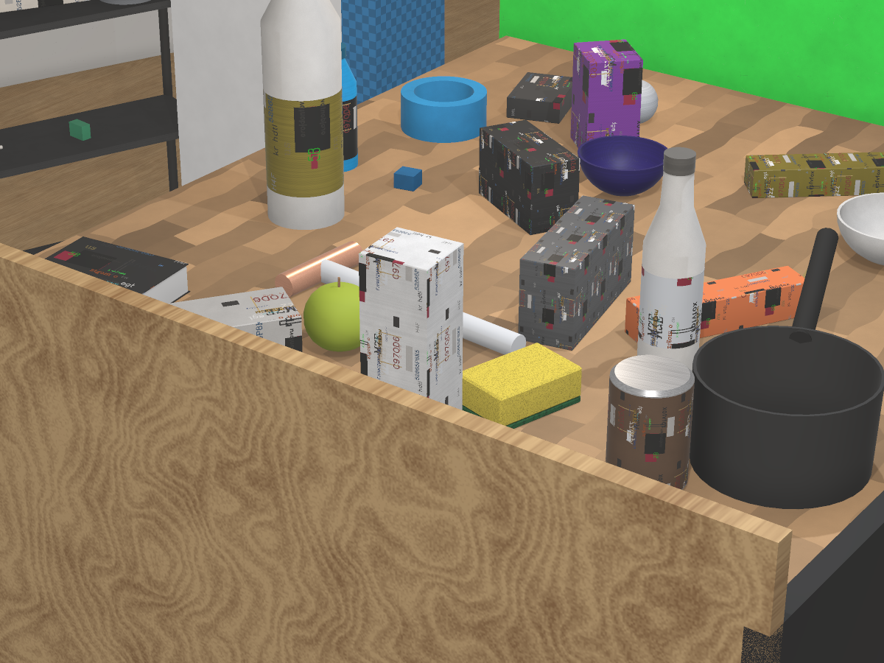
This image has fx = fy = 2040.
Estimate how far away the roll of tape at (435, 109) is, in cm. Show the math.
Actual size ≈ 10.7 cm
Edges: (401, 109), (486, 109)
Apparent size = 486 - 401 = 85 px
Depth = focal length × actual size / apparent size = 2040 × 10.7 / 85 = 256.8 cm
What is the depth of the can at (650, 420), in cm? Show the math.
Actual size ≈ 7.2 cm
Edges: (608, 418), (691, 423)
Apparent size = √((691 - 608)² + (423 - 418)²) = 83 px
Depth = focal length × actual size / apparent size = 2040 × 7.2 / 83 = 177.0 cm
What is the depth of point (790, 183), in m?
2.384
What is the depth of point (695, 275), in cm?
193.9
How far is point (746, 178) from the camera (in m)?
2.415
